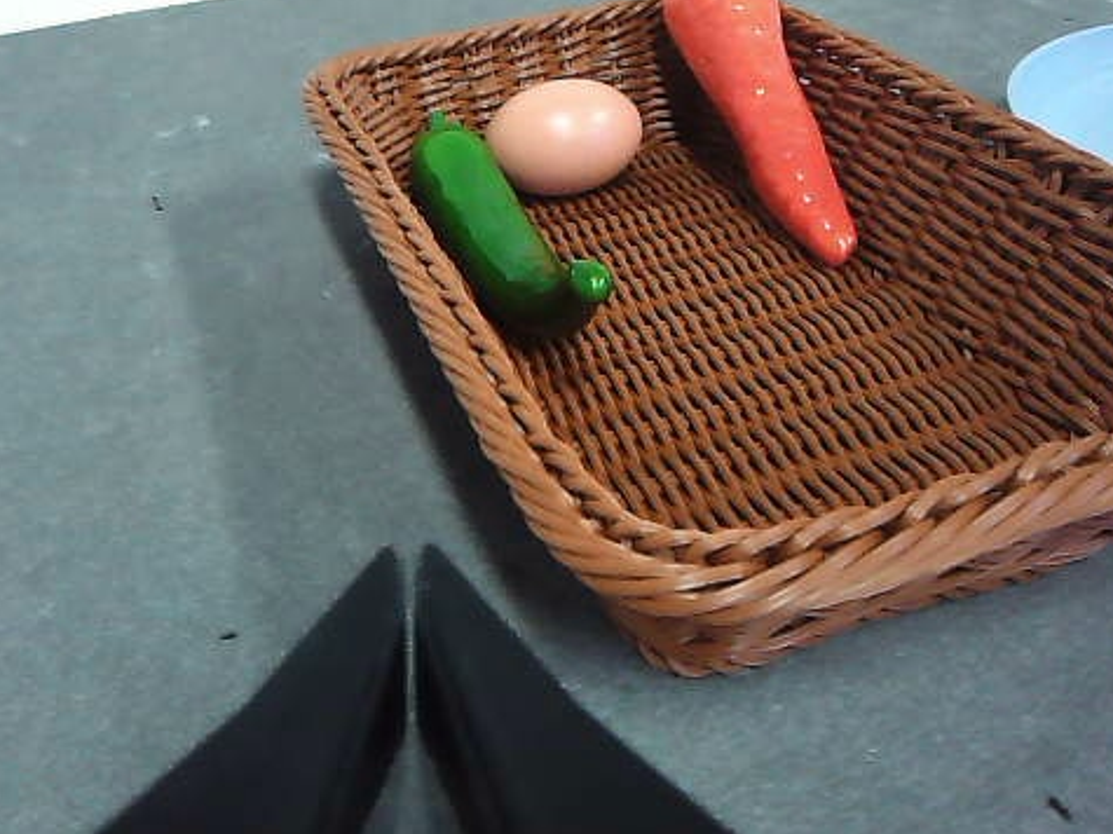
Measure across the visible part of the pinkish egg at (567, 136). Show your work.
Physical size ~ 4.4 cm
Opposite edges: (541, 82), (593, 187)
Size in the image = sqrt((593 - 541)**2 + (187 - 82)**2) = 117 px
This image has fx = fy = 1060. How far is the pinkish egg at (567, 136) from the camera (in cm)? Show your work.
Depth = focal length * physical size / size in the image = 1060 * 4.4 / 117 = 39.9 cm
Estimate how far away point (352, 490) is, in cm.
30.9
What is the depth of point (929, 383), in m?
0.307
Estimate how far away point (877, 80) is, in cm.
36.5
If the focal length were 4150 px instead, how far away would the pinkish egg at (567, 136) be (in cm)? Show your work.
Depth = focal length * physical size / size in the image = 4150 * 4.4 / 117 = 156.1 cm
